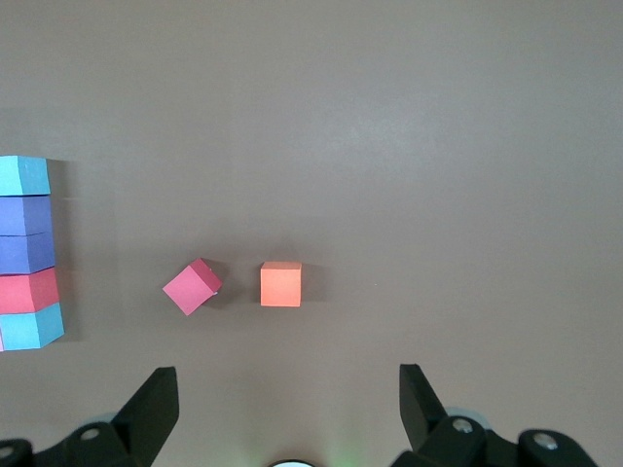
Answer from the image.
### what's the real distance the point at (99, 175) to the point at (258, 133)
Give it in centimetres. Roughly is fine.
Approx. 27 centimetres

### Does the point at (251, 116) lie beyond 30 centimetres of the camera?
Yep

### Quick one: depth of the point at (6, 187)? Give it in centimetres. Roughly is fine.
Approx. 55 centimetres

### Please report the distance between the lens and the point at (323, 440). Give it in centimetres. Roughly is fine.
Approx. 69 centimetres

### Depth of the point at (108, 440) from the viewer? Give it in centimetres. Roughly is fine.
Approx. 10 centimetres

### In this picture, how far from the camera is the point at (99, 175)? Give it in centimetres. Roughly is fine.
Approx. 62 centimetres

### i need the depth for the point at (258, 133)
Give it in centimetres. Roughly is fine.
Approx. 61 centimetres

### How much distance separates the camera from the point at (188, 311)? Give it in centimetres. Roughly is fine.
Approx. 59 centimetres

